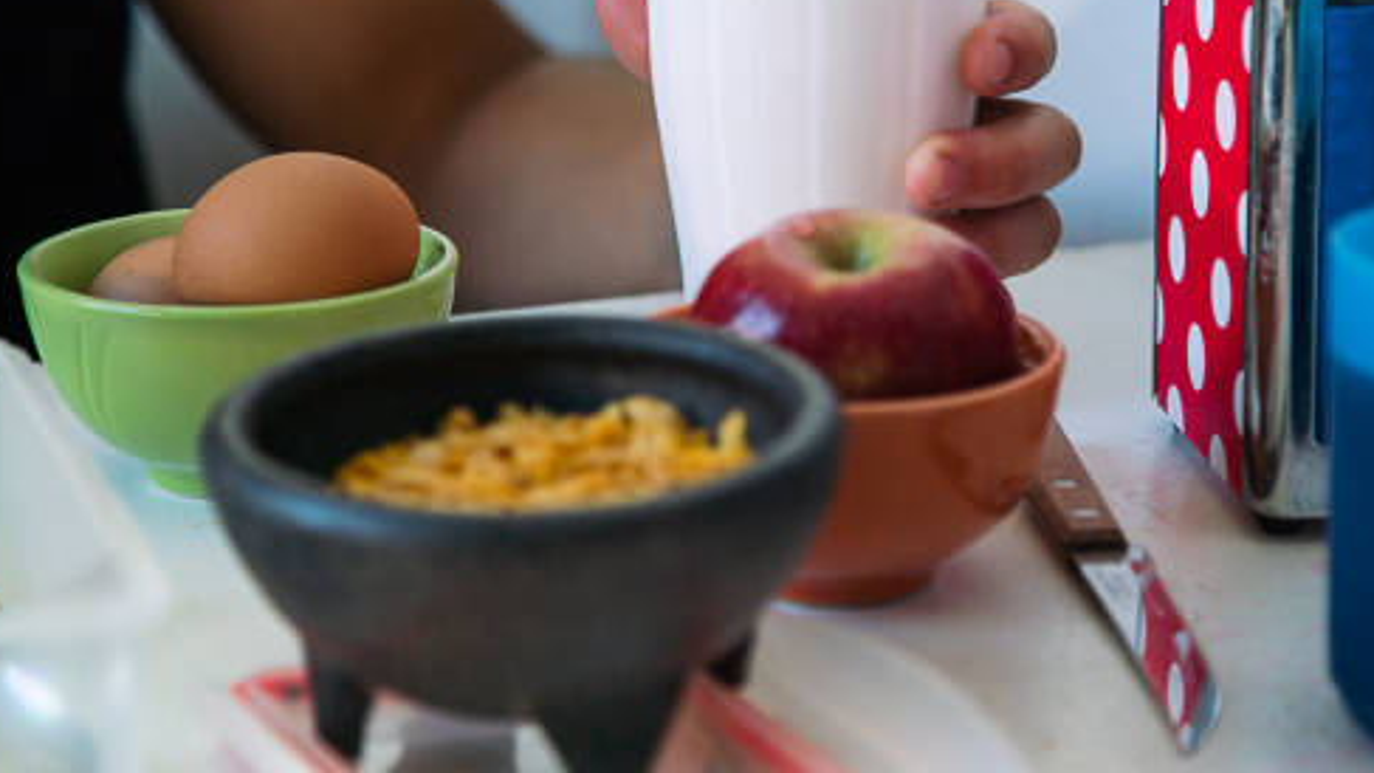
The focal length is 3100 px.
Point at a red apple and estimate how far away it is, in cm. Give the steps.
Position in the image: (870, 303)
Edges: (712, 272), (1017, 331)
Apparent size = √((1017 − 712)² + (331 − 272)²) = 311 px
Actual size ≈ 6.6 cm
Depth = focal length × actual size / apparent size = 3100 × 6.6 / 311 = 65.8 cm
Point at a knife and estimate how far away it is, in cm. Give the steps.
Position in the image: (1124, 591)
Edges: (1045, 441), (1208, 732)
Apparent size = √((1208 − 1045)² + (732 − 441)²) = 334 px
Actual size ≈ 7.4 cm
Depth = focal length × actual size / apparent size = 3100 × 7.4 / 334 = 68.7 cm
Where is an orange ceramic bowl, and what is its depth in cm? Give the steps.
Position in the image: (926, 478)
Edges: (791, 599), (1065, 348)
Apparent size = √((1065 − 791)² + (599 − 348)²) = 372 px
Actual size ≈ 7.9 cm
Depth = focal length × actual size / apparent size = 3100 × 7.9 / 372 = 65.8 cm
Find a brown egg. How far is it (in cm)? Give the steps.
Position in the image: (294, 232)
Edges: (176, 249), (418, 215)
Apparent size = √((418 − 176)² + (249 − 215)²) = 244 px
Actual size ≈ 5.8 cm
Depth = focal length × actual size / apparent size = 3100 × 5.8 / 244 = 73.7 cm
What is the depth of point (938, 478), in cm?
65.1
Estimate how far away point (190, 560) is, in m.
0.719
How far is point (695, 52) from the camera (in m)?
0.779
